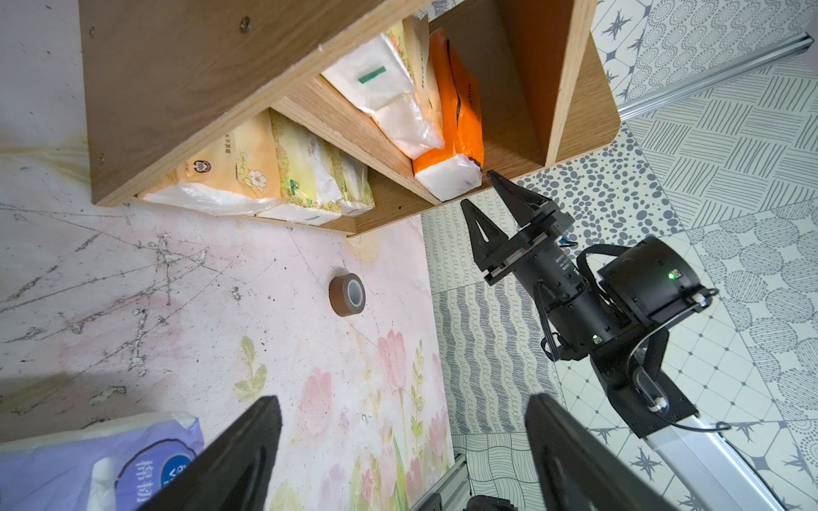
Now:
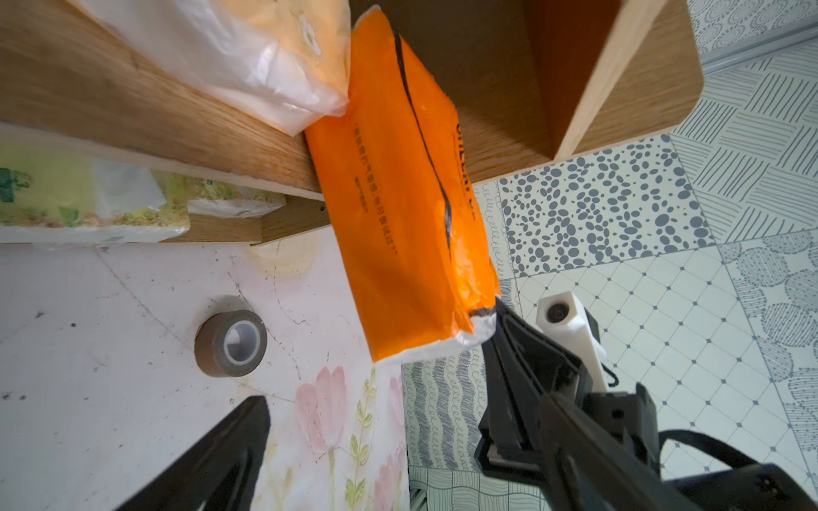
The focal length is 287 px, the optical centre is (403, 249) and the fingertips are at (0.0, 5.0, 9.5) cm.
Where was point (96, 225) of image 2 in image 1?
[316, 207]
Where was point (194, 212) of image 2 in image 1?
[341, 206]
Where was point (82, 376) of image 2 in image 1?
[290, 296]
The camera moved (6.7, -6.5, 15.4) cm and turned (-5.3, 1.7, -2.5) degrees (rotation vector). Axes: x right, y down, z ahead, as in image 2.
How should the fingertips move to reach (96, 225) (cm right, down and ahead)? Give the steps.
Match in image 1: (316, 207)
Lens distortion: small
Without the rotation = (316, 207) rotated by (5.3, -1.7, 2.5) degrees = (307, 175)
Parallax in x = 307 - 96 = 211 px
Pixels from centre = 307 - 403 = -96 px
Depth = (focal length * move right - pixels from centre * move ahead) / parallax = (287 * 6.7 - (-96) * 15.4) / 211 = (1922.9 - (-1478.4)) / 211 = 3401.3 / 211 = 16.1 cm
Right of the camera = (x - centre x) * depth / focal length = (96 - 403) * 16.1 / 287 = -17.2 cm
Down from the camera = (y - centre y) * depth / focal length = (225 - 249) * 16.1 / 287 = -1.3 cm
Offset = (right, down, depth) - fingertips = (-17.2, -1.3, 16.1) - (0.0, 5.0, 9.5) = (-17.2, -6.3, 6.6) cm
Between the fingers? no
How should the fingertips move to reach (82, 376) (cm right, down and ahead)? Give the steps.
Match in image 1: (290, 296)
Lens distortion: small
Without the rotation = (290, 296) rotated by (5.3, -1.7, 2.5) degrees = (280, 264)
Parallax in x = 280 - 82 = 198 px
Pixels from centre = 280 - 403 = -123 px
Depth = (focal length * move right - pixels from centre * move ahead) / parallax = (287 * 6.7 - (-123) * 15.4) / 198 = (1922.9 - (-1894.2)) / 198 = 3817.1 / 198 = 19.3 cm
Right of the camera ~ -21.7 cm
Down from the camera ~ 8.1 cm
Offset = (right, down, depth) - fingertips = (-21.7, 8.1, 19.3) - (0.0, 5.0, 9.5) = (-21.7, 3.1, 9.8) cm
Between the fingers? no
